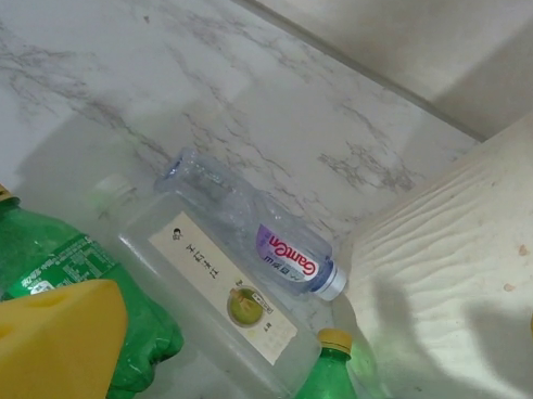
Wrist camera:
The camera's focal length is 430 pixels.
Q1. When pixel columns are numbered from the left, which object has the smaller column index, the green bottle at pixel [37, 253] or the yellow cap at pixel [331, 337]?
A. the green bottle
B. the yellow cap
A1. A

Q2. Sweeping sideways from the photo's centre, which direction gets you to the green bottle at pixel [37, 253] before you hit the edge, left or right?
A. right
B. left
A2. B

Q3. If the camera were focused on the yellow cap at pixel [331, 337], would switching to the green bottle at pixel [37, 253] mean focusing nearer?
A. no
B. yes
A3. B

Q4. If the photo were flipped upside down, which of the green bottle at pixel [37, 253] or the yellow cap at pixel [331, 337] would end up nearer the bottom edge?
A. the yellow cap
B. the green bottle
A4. B

